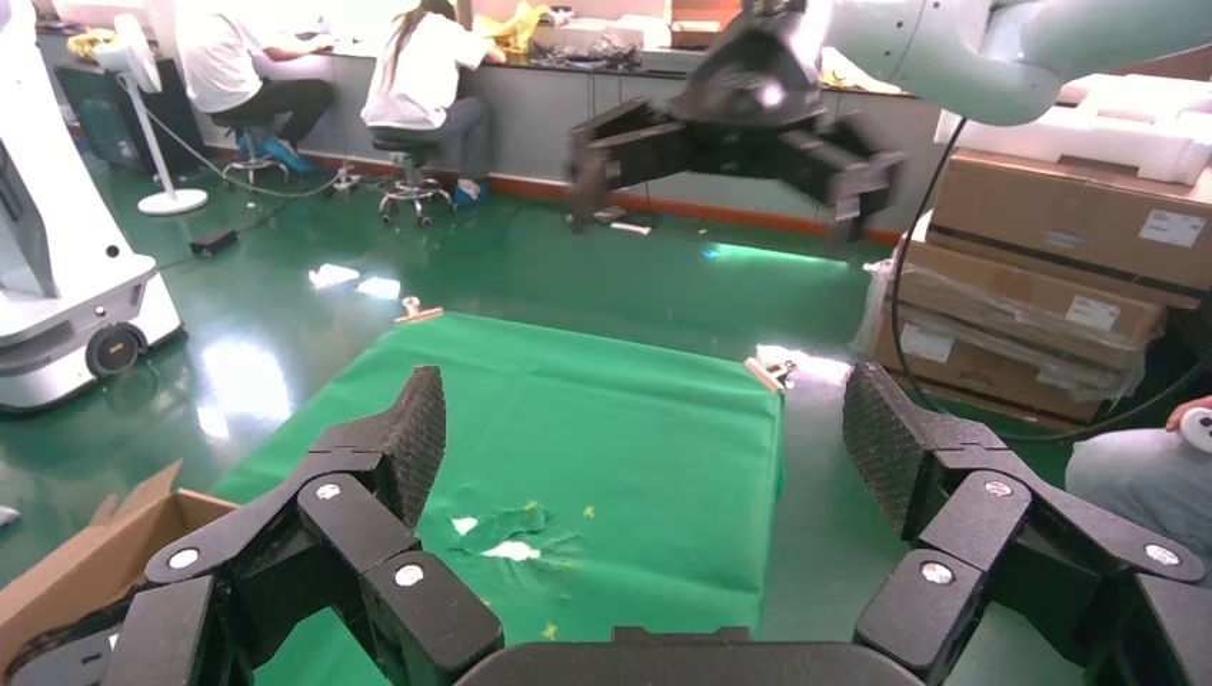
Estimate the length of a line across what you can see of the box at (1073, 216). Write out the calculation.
True size ≈ 28.6 cm
Endpoints: (1068, 280), (1078, 163)
Apparent size = √((1078 − 1068)² + (280 − 163)²) = 117 px
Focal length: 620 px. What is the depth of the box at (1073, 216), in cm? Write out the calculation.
Depth = focal length × true size ÷ apparent size = 620 × 28.6 ÷ 117 = 151.6 cm
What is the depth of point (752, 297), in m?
2.664
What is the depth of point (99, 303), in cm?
200.3
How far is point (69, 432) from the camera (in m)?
1.860
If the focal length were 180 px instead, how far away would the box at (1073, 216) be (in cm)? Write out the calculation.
Depth = focal length × true size ÷ apparent size = 180 × 28.6 ÷ 117 = 44.0 cm
